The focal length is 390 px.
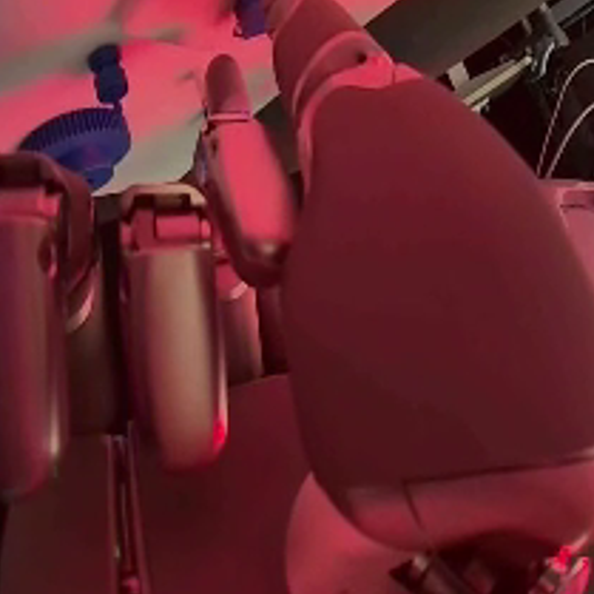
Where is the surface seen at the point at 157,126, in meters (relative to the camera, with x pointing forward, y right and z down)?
(0.216, -0.087, -0.080)

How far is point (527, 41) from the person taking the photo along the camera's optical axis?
3.817ft

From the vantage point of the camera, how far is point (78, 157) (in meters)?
0.162

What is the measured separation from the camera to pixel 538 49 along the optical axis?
1.059m

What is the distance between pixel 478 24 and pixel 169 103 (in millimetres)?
381

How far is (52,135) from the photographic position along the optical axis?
14.7 cm

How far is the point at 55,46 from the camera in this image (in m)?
0.108

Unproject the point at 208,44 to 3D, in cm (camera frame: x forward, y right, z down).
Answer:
(14.6, -4.0, -8.5)

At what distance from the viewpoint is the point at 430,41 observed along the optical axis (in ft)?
1.119

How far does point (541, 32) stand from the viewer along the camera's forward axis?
3.240 ft

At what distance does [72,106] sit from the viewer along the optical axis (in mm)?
148

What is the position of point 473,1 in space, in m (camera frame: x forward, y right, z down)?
(0.289, 0.172, -0.218)

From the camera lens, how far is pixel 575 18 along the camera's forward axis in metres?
0.945
